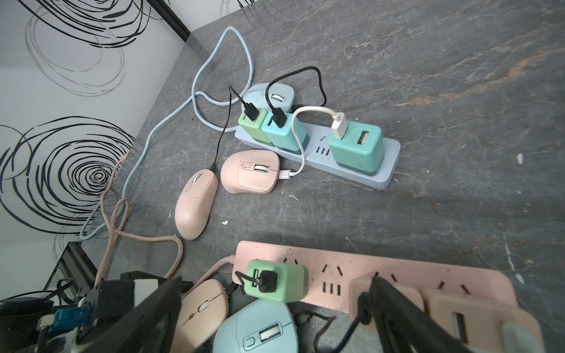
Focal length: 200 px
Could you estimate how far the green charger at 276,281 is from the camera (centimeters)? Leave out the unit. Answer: 15.2
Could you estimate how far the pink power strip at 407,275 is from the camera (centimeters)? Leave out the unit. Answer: 15.2
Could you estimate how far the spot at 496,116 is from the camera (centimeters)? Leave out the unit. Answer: 18.2
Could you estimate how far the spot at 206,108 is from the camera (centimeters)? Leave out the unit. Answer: 44.7
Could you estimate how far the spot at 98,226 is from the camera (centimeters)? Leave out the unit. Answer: 49.6
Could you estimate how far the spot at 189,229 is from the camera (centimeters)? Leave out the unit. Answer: 30.4
